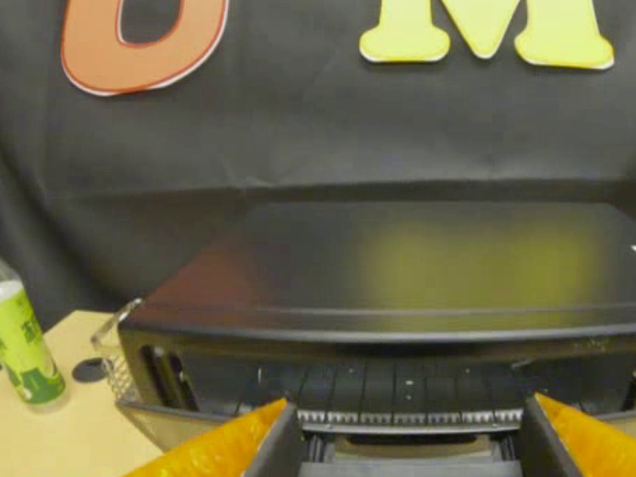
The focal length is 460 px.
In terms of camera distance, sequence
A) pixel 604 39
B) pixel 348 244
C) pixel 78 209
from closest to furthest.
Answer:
pixel 348 244, pixel 604 39, pixel 78 209

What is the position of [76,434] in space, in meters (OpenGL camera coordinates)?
(-0.249, -0.210, -0.364)

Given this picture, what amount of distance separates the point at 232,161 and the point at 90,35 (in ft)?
1.111

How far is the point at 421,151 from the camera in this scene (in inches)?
21.00

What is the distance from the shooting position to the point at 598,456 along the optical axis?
90mm

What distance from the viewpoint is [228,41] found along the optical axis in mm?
544

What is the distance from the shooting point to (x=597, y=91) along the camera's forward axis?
1.592ft

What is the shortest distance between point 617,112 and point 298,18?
0.440m

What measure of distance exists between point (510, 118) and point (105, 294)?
2.110ft

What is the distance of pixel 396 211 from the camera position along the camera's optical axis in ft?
1.152

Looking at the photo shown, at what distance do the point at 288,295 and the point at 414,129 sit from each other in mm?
388

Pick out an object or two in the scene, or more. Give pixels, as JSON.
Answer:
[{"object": "wire rack", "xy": [411, 417]}, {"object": "green label", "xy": [11, 323]}]

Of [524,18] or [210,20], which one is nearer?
[524,18]

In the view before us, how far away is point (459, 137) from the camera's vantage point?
1.724 feet

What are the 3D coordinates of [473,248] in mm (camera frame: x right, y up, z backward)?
(91, -6, -260)

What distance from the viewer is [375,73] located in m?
0.530

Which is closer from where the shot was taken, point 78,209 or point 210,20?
point 210,20

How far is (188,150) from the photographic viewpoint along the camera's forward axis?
0.574 m
